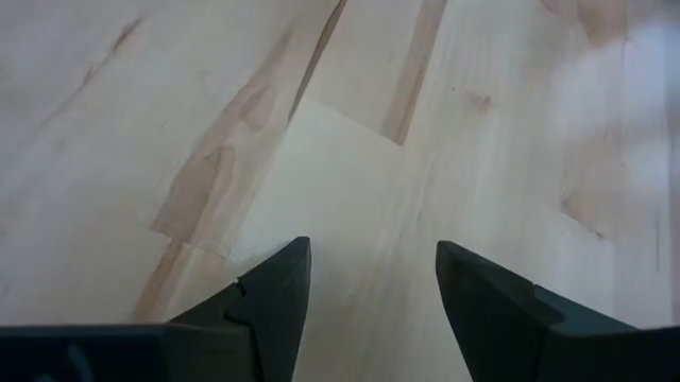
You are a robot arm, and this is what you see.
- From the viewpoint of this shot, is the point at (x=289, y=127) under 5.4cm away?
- No.
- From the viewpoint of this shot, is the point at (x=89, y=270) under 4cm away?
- No.
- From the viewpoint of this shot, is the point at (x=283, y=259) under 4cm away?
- No.
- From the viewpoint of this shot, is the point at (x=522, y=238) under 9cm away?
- No.
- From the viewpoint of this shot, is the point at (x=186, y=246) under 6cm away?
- No.
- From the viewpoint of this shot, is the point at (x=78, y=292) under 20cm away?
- Yes.
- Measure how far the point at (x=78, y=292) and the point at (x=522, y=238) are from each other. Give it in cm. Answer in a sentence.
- As the crow flies, the point at (x=78, y=292) to the point at (x=522, y=238) is 16.3cm.
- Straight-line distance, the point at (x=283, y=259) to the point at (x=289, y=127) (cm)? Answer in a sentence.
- The 3D distance between the point at (x=283, y=259) and the point at (x=289, y=127) comes to 5.1cm.
